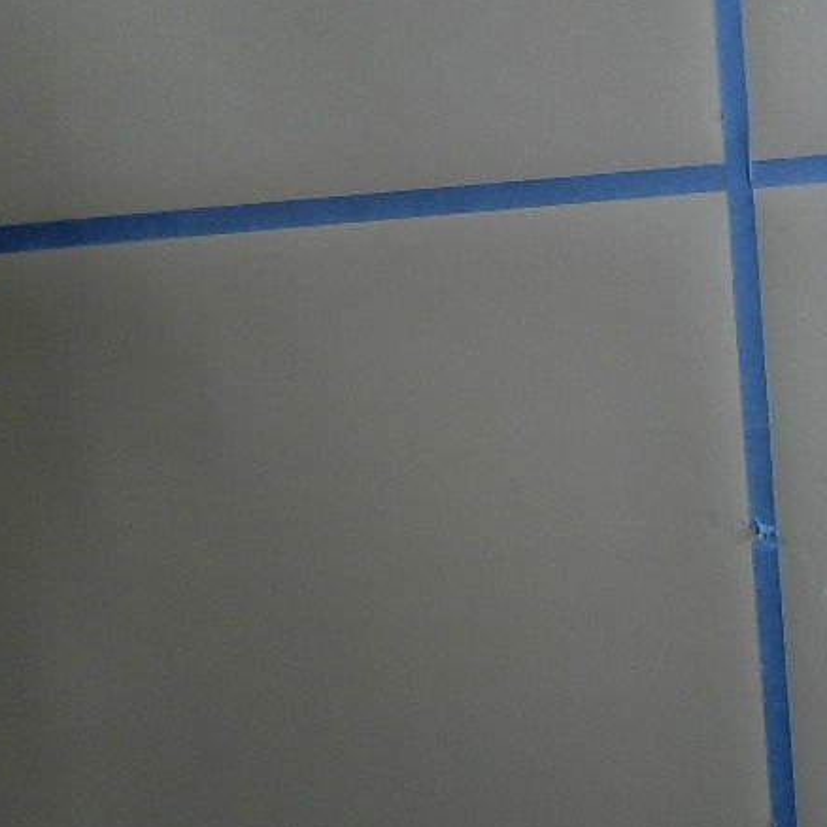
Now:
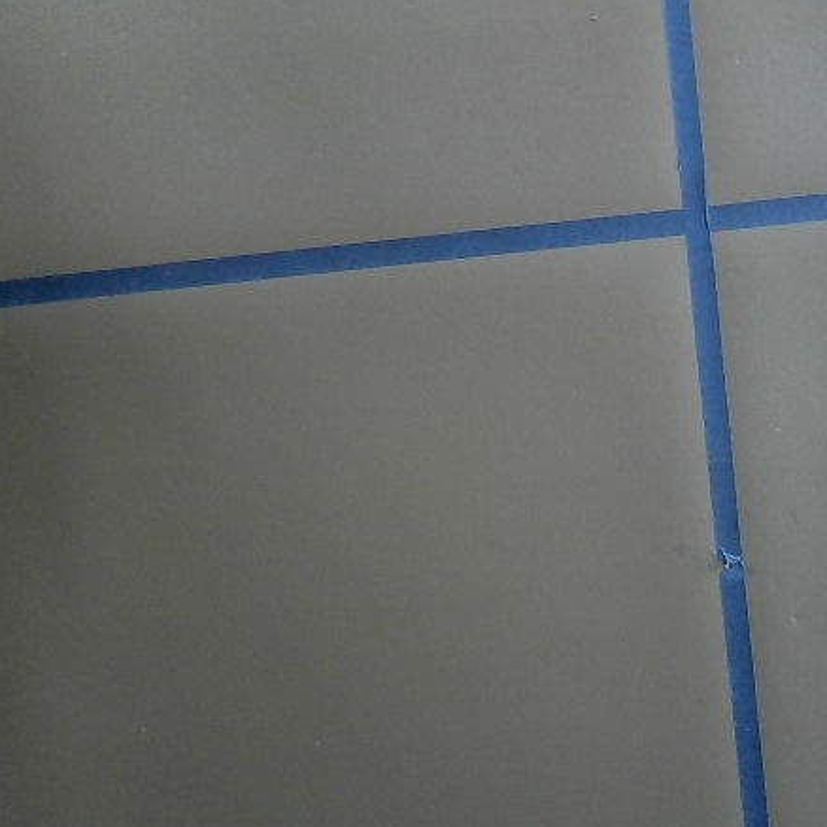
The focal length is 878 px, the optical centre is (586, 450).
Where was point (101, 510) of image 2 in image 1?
[115, 465]
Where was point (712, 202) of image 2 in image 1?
[756, 157]
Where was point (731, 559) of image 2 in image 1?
[765, 529]
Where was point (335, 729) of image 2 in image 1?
[353, 695]
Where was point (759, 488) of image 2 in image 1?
[796, 456]
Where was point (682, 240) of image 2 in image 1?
[723, 196]
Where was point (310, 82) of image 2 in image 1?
[339, 21]
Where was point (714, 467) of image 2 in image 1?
[750, 434]
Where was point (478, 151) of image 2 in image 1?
[513, 98]
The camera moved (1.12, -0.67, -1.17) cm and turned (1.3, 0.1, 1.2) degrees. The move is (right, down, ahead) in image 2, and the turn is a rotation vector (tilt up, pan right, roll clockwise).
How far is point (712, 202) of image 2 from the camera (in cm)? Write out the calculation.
Match in image 1: (756, 157)
Lens distortion: small
Corrected for the turn = (756, 157) rotated by (-1.3, -0.1, -1.2) degrees = (747, 176)
Parallax in x = 747 − 712 = 35 px
Pixels from centre = 747 − 586 = 161 px
Depth = (focal length × move right − pixels from centre × move ahead) ÷ parallax = (878 × 1.12 − 161 × (-1.17)) ÷ 35 = (983.36 − (-188.37)) ÷ 35 = 1171.73 ÷ 35 = 33.5 cm
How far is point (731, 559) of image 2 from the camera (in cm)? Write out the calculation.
Match in image 1: (765, 529)
Lens distortion: small
Corrected for the turn = (765, 529) rotated by (-1.3, -0.1, -1.2) degrees = (766, 545)
Parallax in x = 766 − 731 = 35 px
Pixels from centre = 766 − 586 = 180 px
Depth = (focal length × move right − pixels from centre × move ahead) ÷ parallax = (878 × 1.12 − 180 × (-1.17)) ÷ 35 = (983.36 − (-210.6)) ÷ 35 = 1193.96 ÷ 35 = 34.1 cm
